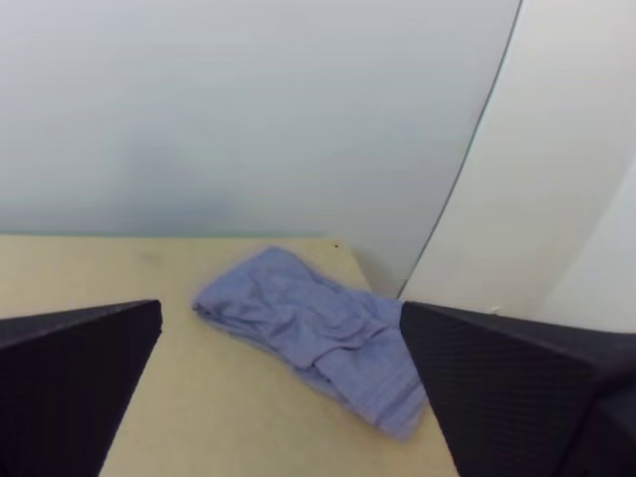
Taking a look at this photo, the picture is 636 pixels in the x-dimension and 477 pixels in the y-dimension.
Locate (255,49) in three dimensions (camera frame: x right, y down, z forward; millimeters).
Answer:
(-80, -251, 469)

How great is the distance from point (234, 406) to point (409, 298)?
0.71 m

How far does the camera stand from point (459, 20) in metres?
0.54

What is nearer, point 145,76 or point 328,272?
point 145,76

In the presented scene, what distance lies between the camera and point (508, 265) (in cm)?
111.5

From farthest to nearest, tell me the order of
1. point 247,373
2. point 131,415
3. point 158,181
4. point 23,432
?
point 158,181
point 247,373
point 131,415
point 23,432

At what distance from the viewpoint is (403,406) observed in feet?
1.23

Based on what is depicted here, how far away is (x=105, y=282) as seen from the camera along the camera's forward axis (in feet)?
1.48

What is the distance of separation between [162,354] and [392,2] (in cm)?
55.8

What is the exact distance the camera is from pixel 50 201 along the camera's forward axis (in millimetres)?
488

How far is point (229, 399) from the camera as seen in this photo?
38.2 centimetres

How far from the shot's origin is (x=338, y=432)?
382 mm

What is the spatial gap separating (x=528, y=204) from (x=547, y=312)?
815 mm

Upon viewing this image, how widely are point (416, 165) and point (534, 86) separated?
12.47 inches

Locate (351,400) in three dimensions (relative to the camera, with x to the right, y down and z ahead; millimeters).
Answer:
(37, 168, 378)

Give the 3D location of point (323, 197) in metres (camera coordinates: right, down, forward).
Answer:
(0.010, -0.072, 0.680)

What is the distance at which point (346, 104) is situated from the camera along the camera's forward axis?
575mm

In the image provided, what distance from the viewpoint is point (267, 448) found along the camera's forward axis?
1.145 feet

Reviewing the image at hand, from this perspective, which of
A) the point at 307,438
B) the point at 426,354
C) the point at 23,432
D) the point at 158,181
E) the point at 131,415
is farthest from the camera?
the point at 158,181

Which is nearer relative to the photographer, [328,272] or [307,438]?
[307,438]

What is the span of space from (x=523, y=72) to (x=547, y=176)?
0.36 meters

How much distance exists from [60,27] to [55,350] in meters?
0.48

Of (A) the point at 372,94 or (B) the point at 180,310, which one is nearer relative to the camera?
(B) the point at 180,310
